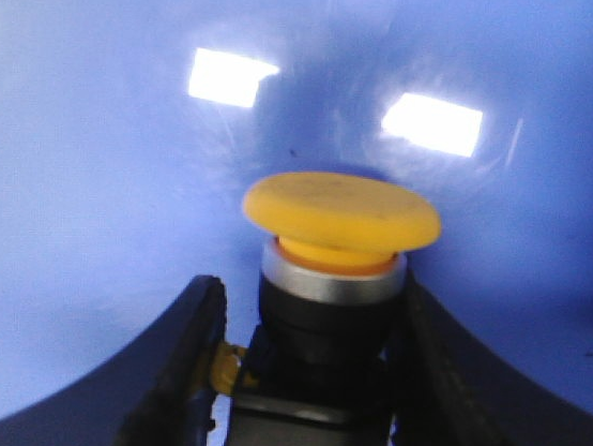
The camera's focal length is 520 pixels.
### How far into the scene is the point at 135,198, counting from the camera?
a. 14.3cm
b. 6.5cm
a

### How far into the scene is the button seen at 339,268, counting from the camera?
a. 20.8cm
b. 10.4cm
b

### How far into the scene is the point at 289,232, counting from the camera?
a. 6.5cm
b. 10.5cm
b

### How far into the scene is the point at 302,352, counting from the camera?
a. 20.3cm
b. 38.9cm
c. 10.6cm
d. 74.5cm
c

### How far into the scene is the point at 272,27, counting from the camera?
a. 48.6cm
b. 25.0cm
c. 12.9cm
c

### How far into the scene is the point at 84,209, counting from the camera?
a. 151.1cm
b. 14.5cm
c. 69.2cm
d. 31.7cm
b

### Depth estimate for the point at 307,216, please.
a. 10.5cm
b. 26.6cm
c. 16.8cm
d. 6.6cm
a

